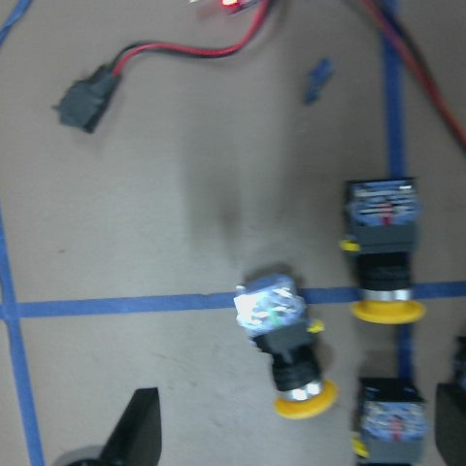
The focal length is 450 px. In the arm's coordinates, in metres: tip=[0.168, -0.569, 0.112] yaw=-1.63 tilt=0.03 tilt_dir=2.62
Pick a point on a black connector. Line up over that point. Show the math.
Black connector: at (84, 102)
Spot straight below the gripper: (284, 316)
Gap right in the picture ≈ -0.106 m
Gap up in the picture ≈ 0.119 m
Picture right, in the arm's axes = (cos(yaw), sin(yaw)) = (cos(-1.63), sin(-1.63)) = (-0.059, -0.998)
Picture up, in the arm's axes = (-sin(yaw), cos(yaw)) = (0.998, -0.059)
Move = gap right × picture right + gap up × picture up = -0.106 × (-0.059, -0.998) + 0.119 × (0.998, -0.059) = (0.125, 0.099) m
New position = tip + move = (0.168, -0.569) + (0.125, 0.099) = (0.293, -0.470) m
Distance to move = √(0.125² + 0.099²) = 0.159 m
Lined up before the move (within 0.02 m)? 0.159 ≥ 0.02, so no
